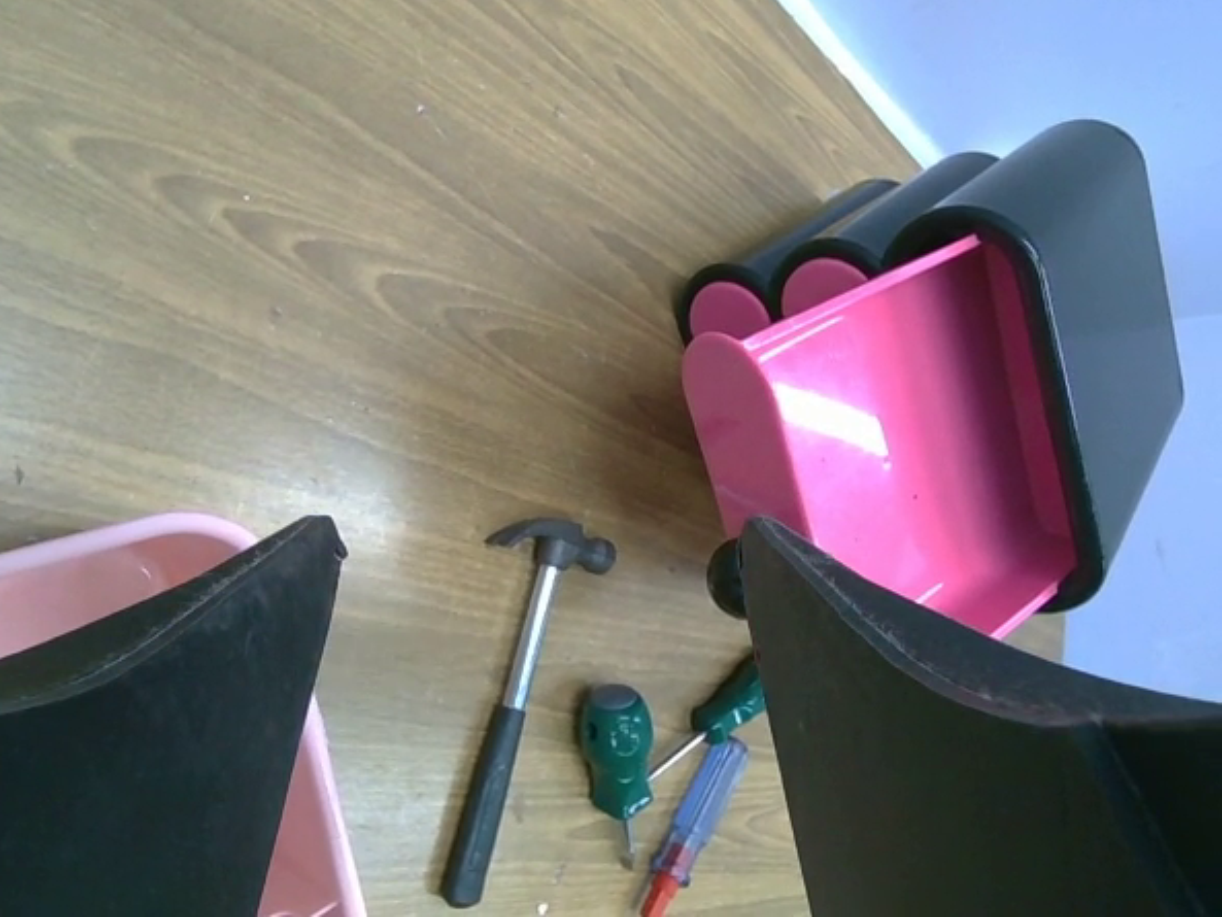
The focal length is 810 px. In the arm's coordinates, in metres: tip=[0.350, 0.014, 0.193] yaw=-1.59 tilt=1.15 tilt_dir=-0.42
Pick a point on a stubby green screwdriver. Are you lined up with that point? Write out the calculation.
Stubby green screwdriver: at (615, 711)
Spot straight below the gripper: (213, 531)
Error right in the image ≈ 0.174 m
Error up in the image ≈ -0.082 m
Image right, in the arm's axes = (cos(yaw), sin(yaw)) = (cos(-1.59), sin(-1.59)) = (-0.019, -1.000)
Image up, in the arm's axes = (-sin(yaw), cos(yaw)) = (1.000, -0.019)
Move = error right × image right + error up × image up = 0.174 × (-0.019, -1.000) + (-0.082) × (1.000, -0.019) = (-0.085, -0.172) m
New position = tip + move = (0.350, 0.014) + (-0.085, -0.172) = (0.265, -0.158) m
Length of the move = √((-0.085)² + (-0.172)²) = 0.192 m
Lined up (within 0.02 m)? 0.192 ≥ 0.02, so no
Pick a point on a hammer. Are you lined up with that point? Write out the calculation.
Hammer: at (565, 545)
Spot straight below the gripper: (213, 531)
Error right in the image ≈ 0.149 m
Error up in the image ≈ -0.006 m
Image right, in the arm's axes = (cos(yaw), sin(yaw)) = (cos(-1.59), sin(-1.59)) = (-0.019, -1.000)
Image up, in the arm's axes = (-sin(yaw), cos(yaw)) = (1.000, -0.019)
Move = error right × image right + error up × image up = 0.149 × (-0.019, -1.000) + (-0.006) × (1.000, -0.019) = (-0.009, -0.149) m
New position = tip + move = (0.350, 0.014) + (-0.009, -0.149) = (0.341, -0.135) m
Length of the move = √((-0.009)² + (-0.149)²) = 0.149 m
Lined up (within 0.02 m)? 0.149 ≥ 0.02, so no
